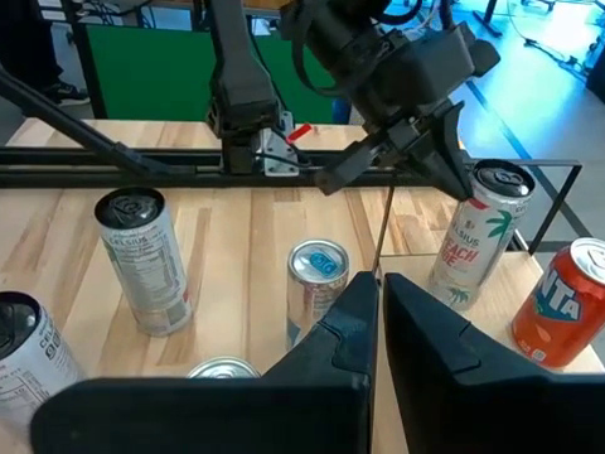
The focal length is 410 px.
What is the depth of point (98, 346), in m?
0.409
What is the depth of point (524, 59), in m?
3.718
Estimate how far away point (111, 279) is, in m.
0.469
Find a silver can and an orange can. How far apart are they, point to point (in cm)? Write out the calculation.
Silver can: pixel (487, 216), depth: about 35.8 cm
Orange can: pixel (582, 291), depth: about 32.8 cm
Gap across the image: about 9.1 cm
Depth gap = 35.8 - 32.8 = 3.0 cm
Total distance = sqrt(gap across the image^2 + depth gap^2) = sqrt(9.1^2 + 3.0^2) = 9.6 cm
